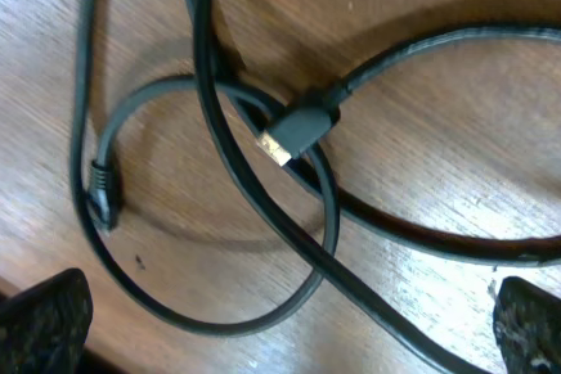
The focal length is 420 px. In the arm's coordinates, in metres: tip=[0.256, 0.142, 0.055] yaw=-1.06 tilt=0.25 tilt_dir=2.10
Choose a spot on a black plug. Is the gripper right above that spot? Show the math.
Black plug: at (309, 117)
Going straight down, the gripper lands at: (342, 161)
Offset right in the image ≈ -0.009 m
Offset up in the image ≈ 0.022 m
Image right, in the arm's axes = (cos(yaw), sin(yaw)) = (cos(-1.06), sin(-1.06)) = (0.489, -0.872)
Image up, in the arm's axes = (-sin(yaw), cos(yaw)) = (0.872, 0.489)
Move = offset right · image right + offset up · image up = -0.009 · (0.489, -0.872) + 0.022 · (0.872, 0.489) = (0.015, 0.019) m
Target = tip + move = (0.256, 0.142) + (0.015, 0.019) = (0.271, 0.161) m
Distance to move = √(0.015² + 0.019²) = 0.024 m
Lined up (within 0.02 m)? 0.024 ≥ 0.02, so no
